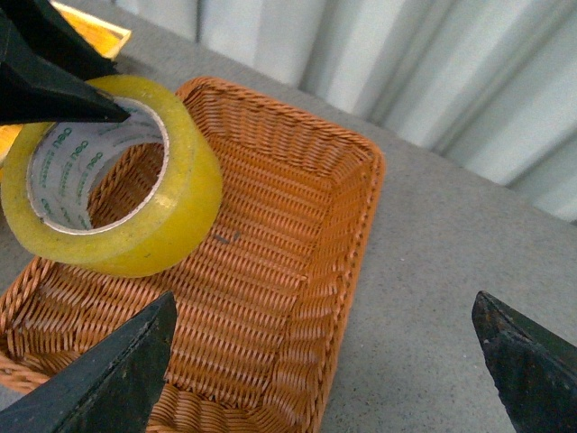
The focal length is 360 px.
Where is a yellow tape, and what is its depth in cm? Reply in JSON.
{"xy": [55, 160], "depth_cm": 20.8}
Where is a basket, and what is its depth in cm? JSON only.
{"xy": [263, 290], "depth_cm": 35.3}
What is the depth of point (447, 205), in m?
0.501
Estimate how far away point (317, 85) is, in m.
0.549
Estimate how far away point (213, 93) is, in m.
0.414
